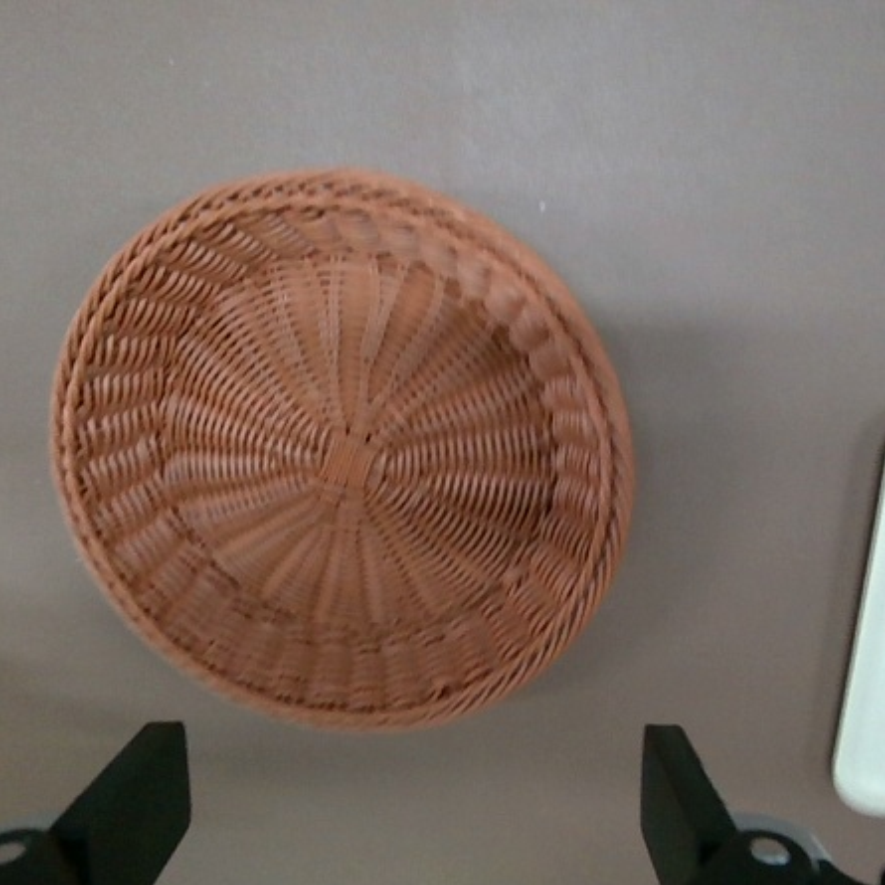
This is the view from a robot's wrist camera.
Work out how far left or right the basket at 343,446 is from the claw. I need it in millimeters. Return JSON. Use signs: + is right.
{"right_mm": -60}
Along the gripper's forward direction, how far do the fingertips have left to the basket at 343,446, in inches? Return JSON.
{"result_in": 10.4}
